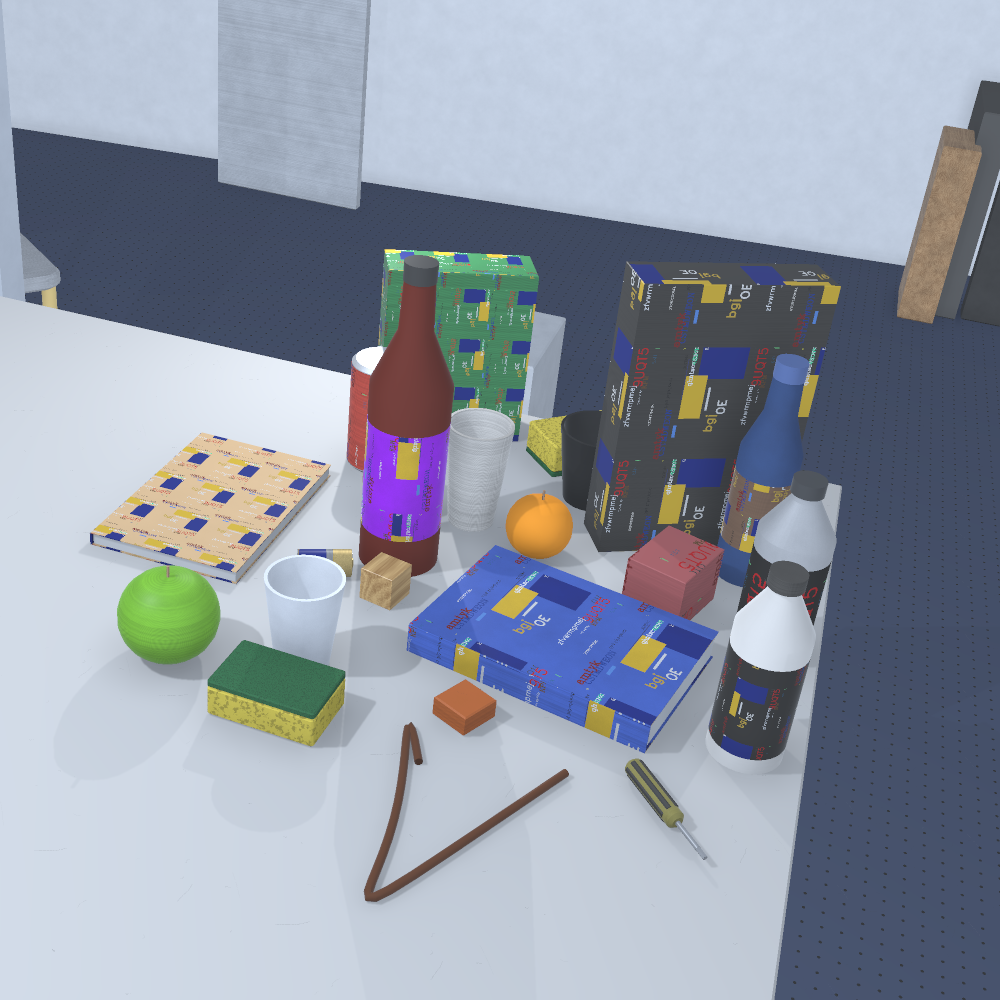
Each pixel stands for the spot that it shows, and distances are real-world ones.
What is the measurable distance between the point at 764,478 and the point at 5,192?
1526 mm

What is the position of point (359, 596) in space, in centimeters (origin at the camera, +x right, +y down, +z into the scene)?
(-12.9, 8.8, 125.1)

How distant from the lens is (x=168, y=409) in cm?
151.7

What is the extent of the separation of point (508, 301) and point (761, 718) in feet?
1.87

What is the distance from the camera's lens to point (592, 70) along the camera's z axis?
446.8cm

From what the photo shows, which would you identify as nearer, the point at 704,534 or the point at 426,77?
the point at 704,534

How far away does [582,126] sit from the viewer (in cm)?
456.4

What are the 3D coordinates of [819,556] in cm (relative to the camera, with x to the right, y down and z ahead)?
(27.3, 4.8, 116.6)

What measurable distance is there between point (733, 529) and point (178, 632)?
0.53 m

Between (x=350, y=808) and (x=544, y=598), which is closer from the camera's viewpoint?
(x=350, y=808)

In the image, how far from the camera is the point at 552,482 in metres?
1.47

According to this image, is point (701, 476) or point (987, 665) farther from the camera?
point (987, 665)

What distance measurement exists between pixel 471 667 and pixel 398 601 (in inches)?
4.76

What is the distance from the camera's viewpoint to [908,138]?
442.0 cm

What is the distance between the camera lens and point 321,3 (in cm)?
422.3

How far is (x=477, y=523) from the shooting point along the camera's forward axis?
4.472ft

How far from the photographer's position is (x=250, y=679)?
42.65 inches

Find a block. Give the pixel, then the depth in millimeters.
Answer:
[385, 581], 1227 millimeters
